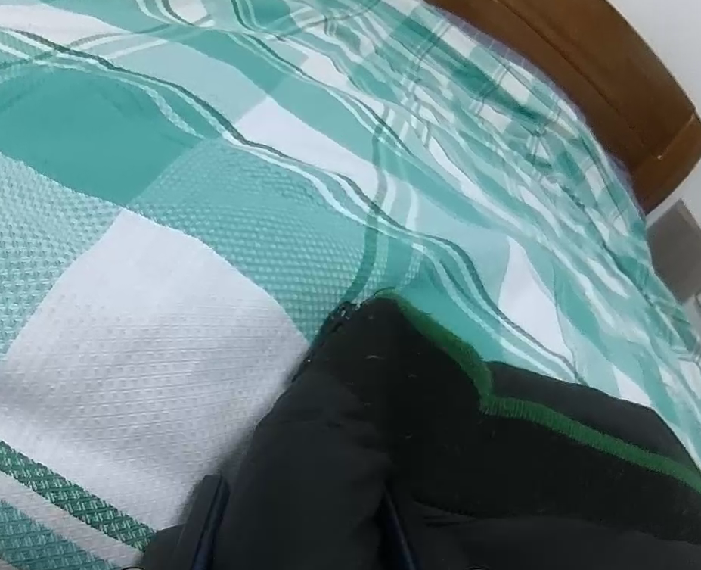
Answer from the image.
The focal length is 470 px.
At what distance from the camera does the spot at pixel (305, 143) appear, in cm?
It's 22.8 centimetres away.
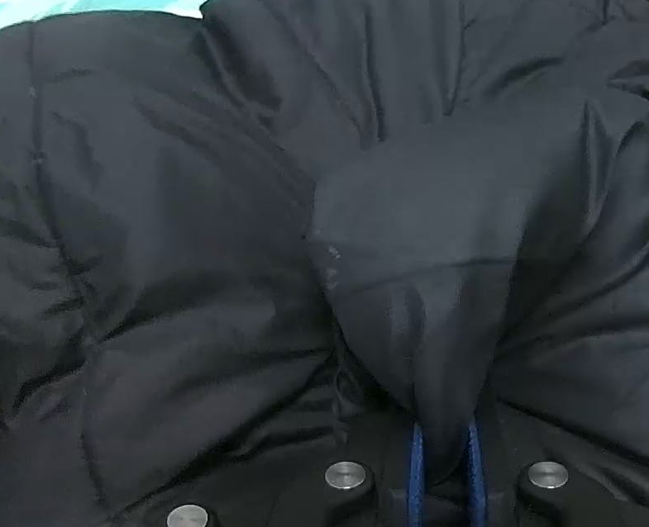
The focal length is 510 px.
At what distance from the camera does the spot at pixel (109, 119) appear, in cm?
It's 12.1 centimetres away.
